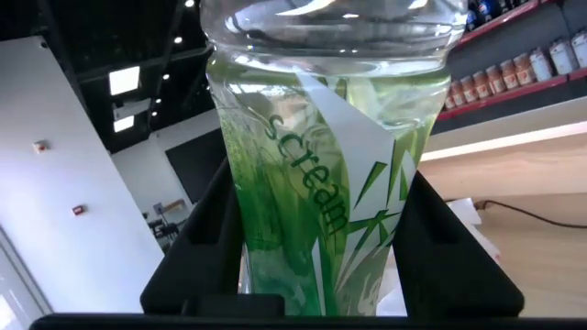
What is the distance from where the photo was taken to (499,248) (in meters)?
0.482
